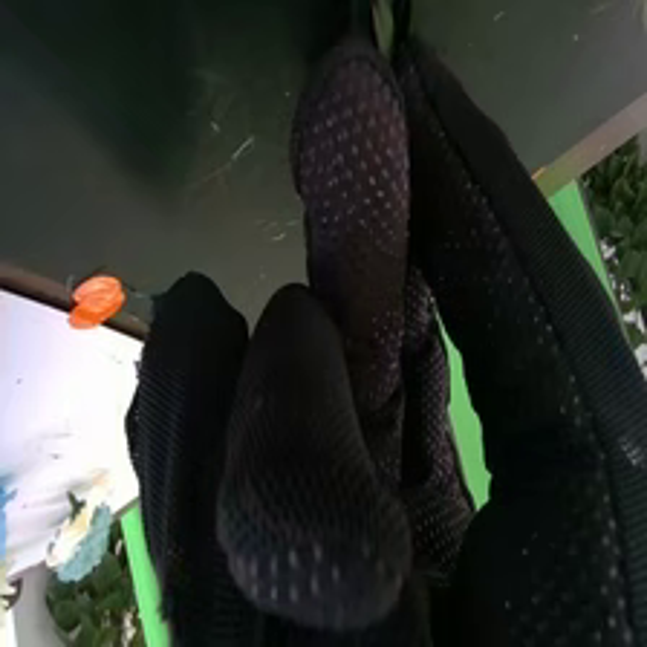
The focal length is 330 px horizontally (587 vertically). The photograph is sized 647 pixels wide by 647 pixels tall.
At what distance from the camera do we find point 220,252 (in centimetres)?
13.2

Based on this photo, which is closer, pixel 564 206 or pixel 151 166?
pixel 151 166

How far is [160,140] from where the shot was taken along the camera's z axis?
0.278 feet

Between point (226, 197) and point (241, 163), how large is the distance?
0.011 meters

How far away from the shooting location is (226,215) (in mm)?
117

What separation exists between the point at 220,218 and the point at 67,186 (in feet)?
0.148

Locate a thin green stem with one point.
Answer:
(382, 24)

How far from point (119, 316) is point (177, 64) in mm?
78

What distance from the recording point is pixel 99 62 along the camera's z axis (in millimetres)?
67

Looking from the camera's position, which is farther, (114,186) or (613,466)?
(114,186)

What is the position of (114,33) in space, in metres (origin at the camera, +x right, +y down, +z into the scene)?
(-0.042, -0.032, 0.064)

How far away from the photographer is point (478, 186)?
6.6cm

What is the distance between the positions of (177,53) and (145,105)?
0.012 metres

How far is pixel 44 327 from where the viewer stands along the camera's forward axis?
110 millimetres

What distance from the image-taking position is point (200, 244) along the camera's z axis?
12.1cm

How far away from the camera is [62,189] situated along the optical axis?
0.264ft

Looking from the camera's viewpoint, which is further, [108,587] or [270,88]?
[108,587]

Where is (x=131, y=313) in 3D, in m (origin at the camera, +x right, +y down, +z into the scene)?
(-0.078, -0.002, 0.130)
